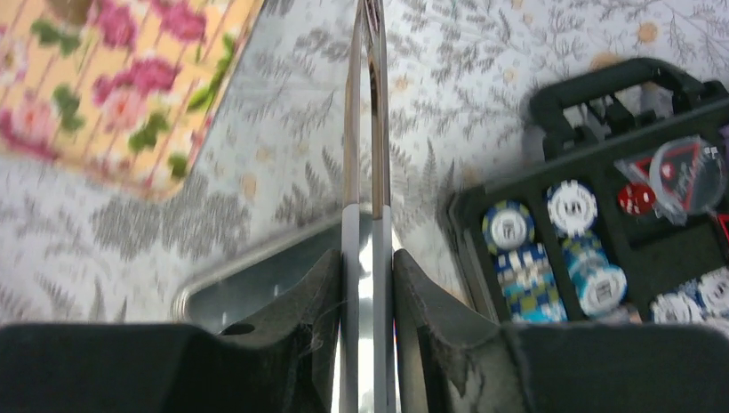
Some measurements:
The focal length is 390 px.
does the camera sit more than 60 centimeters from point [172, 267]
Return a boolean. false
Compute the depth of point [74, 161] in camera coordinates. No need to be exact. approx. 29 centimeters
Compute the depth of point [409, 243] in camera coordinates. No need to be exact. approx. 32 centimeters
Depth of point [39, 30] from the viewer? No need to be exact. approx. 29 centimeters
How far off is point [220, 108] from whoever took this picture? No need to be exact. approx. 31 centimeters
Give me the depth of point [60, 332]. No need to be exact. approx. 3 centimeters
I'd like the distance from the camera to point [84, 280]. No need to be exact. approx. 30 centimeters
